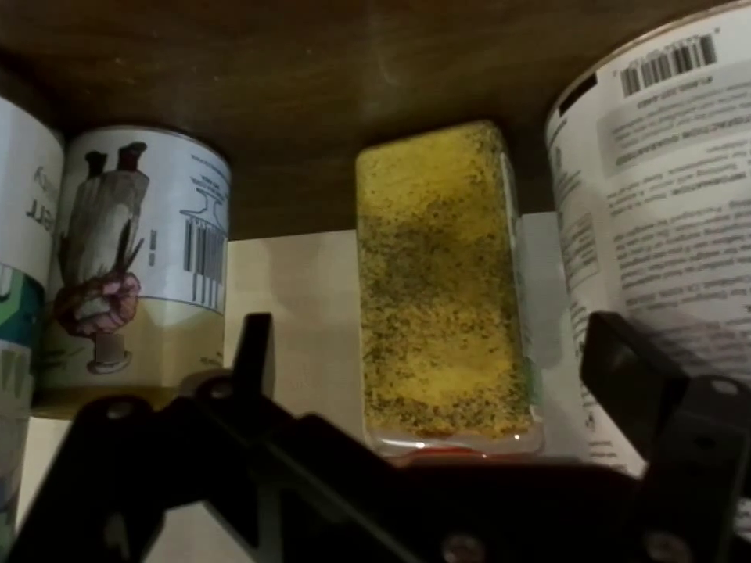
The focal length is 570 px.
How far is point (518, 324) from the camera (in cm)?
18.2
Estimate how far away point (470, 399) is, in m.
0.180
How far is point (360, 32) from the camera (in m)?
0.168
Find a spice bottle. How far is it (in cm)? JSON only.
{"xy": [438, 267], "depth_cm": 19.6}
